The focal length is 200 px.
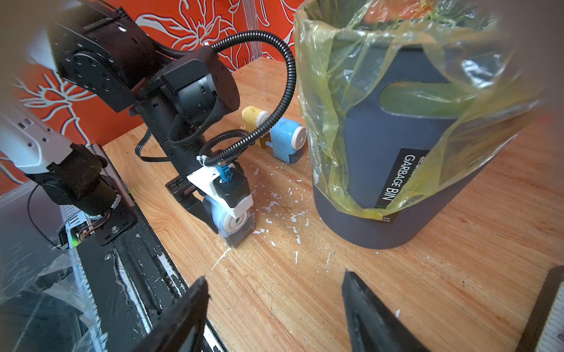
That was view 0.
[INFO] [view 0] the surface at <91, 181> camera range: 0.38 metres.
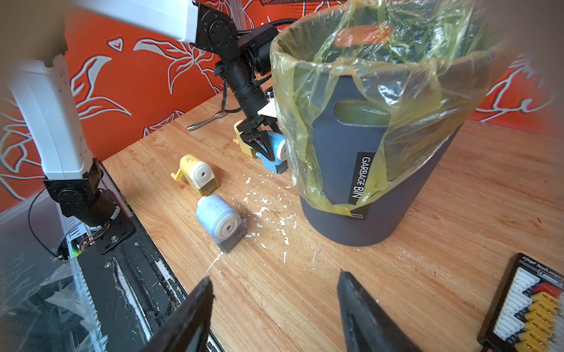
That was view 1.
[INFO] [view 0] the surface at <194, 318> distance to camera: 0.07 metres.
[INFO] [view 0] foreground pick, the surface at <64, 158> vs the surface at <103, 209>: The surface at <64, 158>.
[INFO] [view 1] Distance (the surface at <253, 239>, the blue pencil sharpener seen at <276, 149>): 0.18 metres.
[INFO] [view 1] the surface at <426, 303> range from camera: 0.28 metres.
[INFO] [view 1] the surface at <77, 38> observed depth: 0.54 metres.
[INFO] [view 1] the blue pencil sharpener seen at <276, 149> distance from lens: 0.43 metres.
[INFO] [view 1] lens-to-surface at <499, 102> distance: 0.48 metres.
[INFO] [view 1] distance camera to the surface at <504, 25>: 0.18 metres.
